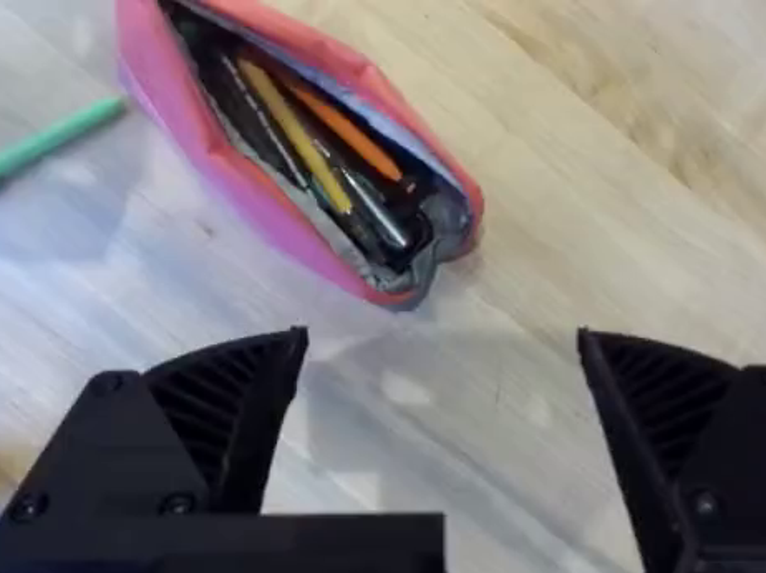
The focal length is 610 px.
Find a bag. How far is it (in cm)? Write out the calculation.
Position in the image: (269, 182)
Opposite edges: (224, 195), (363, 56)
Span in pixels = sqrt((363 - 224)^2 + (195 - 56)^2) = 197 px
True span: about 9.7 cm
Depth = focal length * true span / span in pixels = 610 * 9.7 / 197 = 30.0 cm
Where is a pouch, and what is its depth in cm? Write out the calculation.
Position in the image: (161, 77)
Opposite edges: (224, 195), (362, 57)
Span in pixels = sqrt((362 - 224)^2 + (195 - 57)^2) = 195 px
True span: about 9.6 cm
Depth = focal length * true span / span in pixels = 610 * 9.6 / 195 = 30.0 cm
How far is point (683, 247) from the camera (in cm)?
39.0
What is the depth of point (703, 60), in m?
0.394
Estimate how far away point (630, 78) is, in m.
0.390
